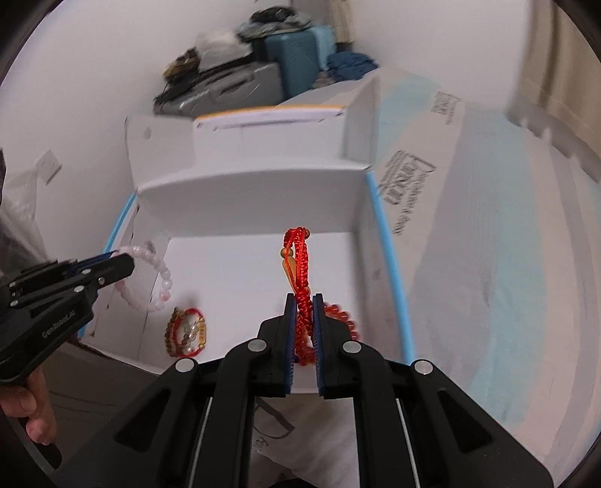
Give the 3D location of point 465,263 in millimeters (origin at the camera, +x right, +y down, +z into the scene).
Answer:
(255, 31, 309)

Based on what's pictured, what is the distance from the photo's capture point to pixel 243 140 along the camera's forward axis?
17.90 inches

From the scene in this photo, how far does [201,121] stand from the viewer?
43.1cm

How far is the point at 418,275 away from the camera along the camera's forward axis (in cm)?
30.3

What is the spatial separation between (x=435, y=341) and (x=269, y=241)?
278 millimetres

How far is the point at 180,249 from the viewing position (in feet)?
1.154

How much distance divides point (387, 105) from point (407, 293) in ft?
2.213

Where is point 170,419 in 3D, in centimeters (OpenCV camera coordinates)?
(-3.4, 4.4, 3.8)

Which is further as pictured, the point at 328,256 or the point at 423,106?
the point at 423,106

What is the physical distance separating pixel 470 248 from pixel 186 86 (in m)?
0.872

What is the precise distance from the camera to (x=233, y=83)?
601mm

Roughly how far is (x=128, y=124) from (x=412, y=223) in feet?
1.598

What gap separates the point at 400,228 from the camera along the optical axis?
35.6 centimetres

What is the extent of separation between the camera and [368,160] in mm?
268

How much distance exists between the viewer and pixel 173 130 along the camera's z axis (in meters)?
0.360

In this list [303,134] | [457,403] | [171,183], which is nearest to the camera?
[457,403]

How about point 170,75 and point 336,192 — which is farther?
point 170,75

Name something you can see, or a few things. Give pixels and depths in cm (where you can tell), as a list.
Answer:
- red braided cord bracelet (301,263)
- box (255,195): 29.5 cm
